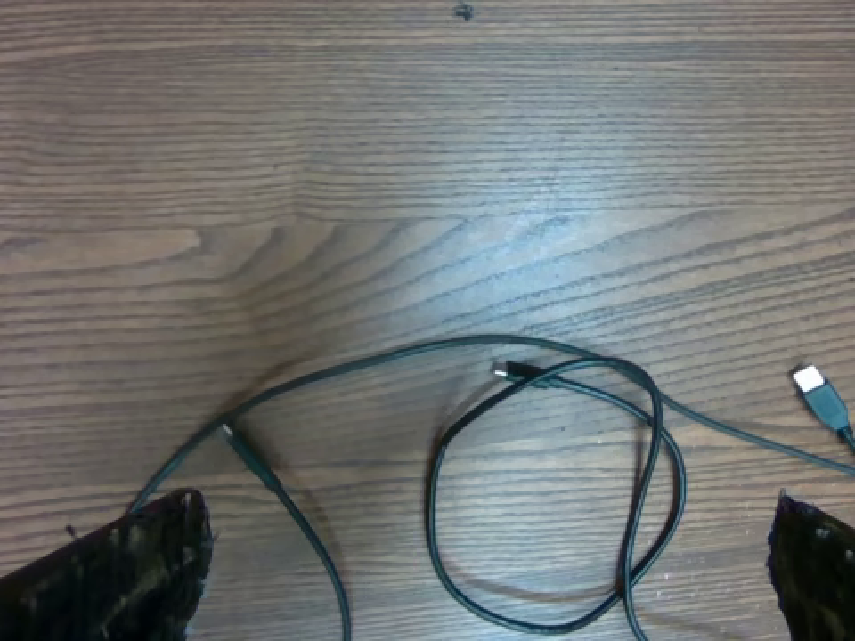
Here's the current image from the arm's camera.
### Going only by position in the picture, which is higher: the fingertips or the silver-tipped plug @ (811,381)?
the silver-tipped plug @ (811,381)

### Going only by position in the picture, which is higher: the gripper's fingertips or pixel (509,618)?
the gripper's fingertips

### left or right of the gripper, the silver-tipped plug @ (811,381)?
right

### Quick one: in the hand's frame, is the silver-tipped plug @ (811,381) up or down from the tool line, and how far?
10.5 cm down

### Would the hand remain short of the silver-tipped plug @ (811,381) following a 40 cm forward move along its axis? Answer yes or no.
no

